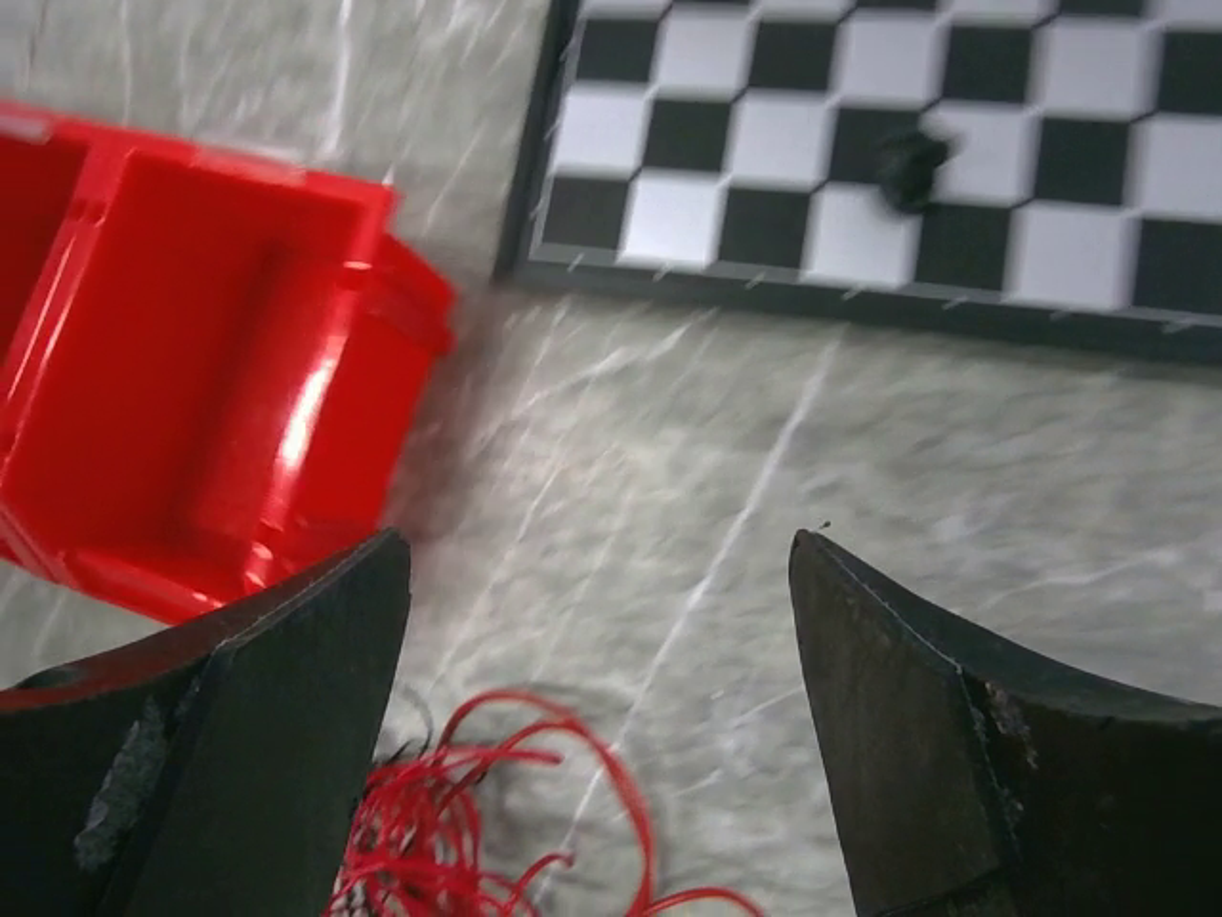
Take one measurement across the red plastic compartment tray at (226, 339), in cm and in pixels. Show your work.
Actual size ≈ 16.9 cm
Opposite edges: (142, 612), (240, 154)
Size in pixels = √((240 - 142)² + (612 - 154)²) = 468 px
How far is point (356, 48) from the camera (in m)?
0.357
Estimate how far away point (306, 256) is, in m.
0.339
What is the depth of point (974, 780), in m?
0.070
